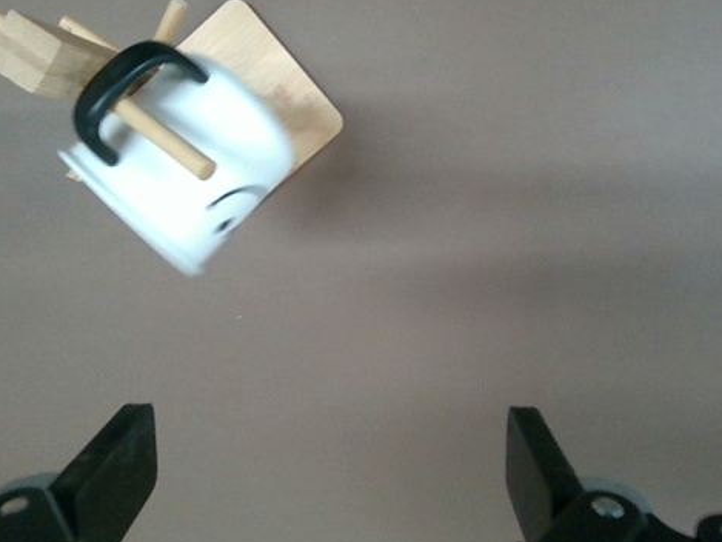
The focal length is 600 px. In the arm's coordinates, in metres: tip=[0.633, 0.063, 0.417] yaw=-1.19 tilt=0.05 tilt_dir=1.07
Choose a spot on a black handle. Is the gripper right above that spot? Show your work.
Black handle: pixel (120, 74)
Spot straight below the gripper: (373, 254)
Offset right in the image: about -0.100 m
Offset up in the image: about 0.120 m
Image right, in the arm's axes = (cos(yaw), sin(yaw)) = (cos(-1.19), sin(-1.19)) = (0.372, -0.928)
Image up, in the arm's axes = (-sin(yaw), cos(yaw)) = (0.928, 0.372)
Move = offset right * image right + offset up * image up = -0.100 * (0.372, -0.928) + 0.120 * (0.928, 0.372) = (0.074, 0.137) m
Target = tip + move = (0.633, 0.063) + (0.074, 0.137) = (0.707, 0.200) m
Distance to move = sqrt(0.074^2 + 0.137^2) = 0.156 m
Lined up (within 0.02 m)? 0.156 >= 0.02, so no
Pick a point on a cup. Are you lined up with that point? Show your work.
Cup: pixel (185, 214)
Spot straight below the gripper: (373, 254)
Offset right in the image: about -0.083 m
Offset up in the image: about 0.056 m
Image right, in the arm's axes = (cos(yaw), sin(yaw)) = (cos(-1.19), sin(-1.19)) = (0.372, -0.928)
Image up, in the arm's axes = (-sin(yaw), cos(yaw)) = (0.928, 0.372)
Move = offset right * image right + offset up * image up = -0.083 * (0.372, -0.928) + 0.056 * (0.928, 0.372) = (0.021, 0.098) m
Target = tip + move = (0.633, 0.063) + (0.021, 0.098) = (0.654, 0.161) m
Distance to move = sqrt(0.021^2 + 0.098^2) = 0.100 m
Lined up (within 0.02 m)? 0.100 >= 0.02, so no
